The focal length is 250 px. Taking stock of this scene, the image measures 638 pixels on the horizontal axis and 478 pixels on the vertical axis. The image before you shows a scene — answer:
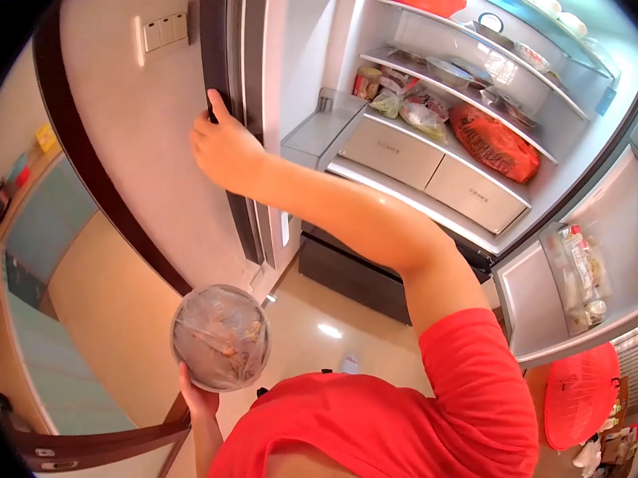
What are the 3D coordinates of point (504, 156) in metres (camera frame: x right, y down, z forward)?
(0.541, -0.258, 0.540)

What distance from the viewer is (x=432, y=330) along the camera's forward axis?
0.196 metres

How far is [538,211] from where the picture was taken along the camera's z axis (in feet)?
1.736

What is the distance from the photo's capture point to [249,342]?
0.392m

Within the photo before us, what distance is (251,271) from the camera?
37.98 inches

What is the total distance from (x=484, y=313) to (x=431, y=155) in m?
0.627

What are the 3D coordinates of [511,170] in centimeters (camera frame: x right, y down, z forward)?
(57.9, -22.2, 55.4)

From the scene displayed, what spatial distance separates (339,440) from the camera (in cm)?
16.3

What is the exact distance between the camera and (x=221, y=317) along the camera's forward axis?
0.405m

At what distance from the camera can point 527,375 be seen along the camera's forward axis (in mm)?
501

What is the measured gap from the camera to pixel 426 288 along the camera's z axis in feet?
0.697

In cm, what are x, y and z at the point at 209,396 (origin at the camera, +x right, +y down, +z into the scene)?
(-21.9, 29.9, 36.5)

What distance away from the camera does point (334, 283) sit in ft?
4.425

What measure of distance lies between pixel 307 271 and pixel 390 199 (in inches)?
46.16
